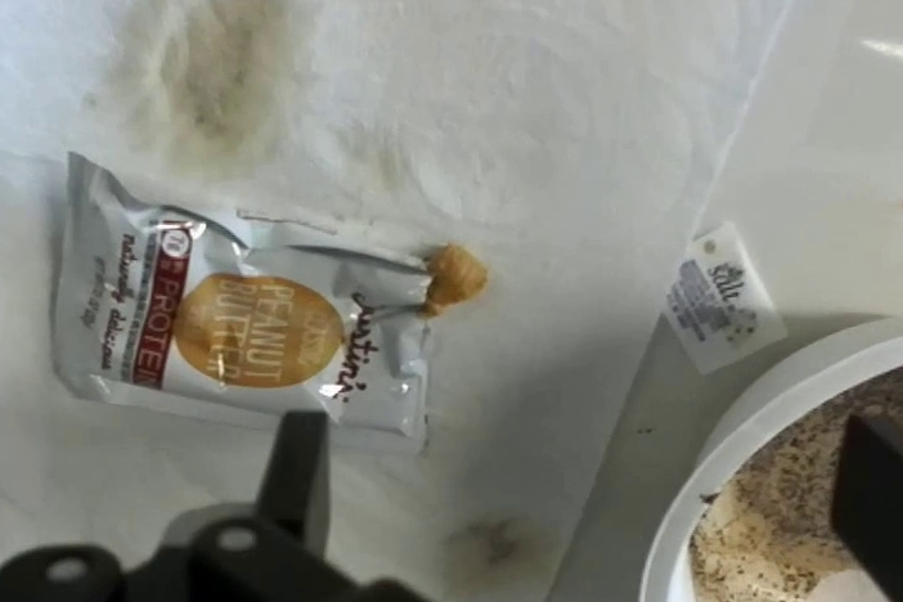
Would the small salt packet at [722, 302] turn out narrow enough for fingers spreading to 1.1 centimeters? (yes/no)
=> No.
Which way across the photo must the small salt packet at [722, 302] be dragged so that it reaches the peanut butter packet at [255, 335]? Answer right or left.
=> Left.
